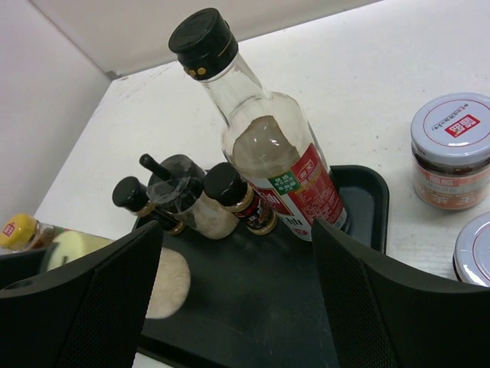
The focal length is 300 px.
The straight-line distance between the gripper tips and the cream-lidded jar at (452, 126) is 189 mm.
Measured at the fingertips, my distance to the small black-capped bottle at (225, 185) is 140 mm.
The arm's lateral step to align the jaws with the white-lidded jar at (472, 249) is 144 mm to the right.
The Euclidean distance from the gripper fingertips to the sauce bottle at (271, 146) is 67 mm.
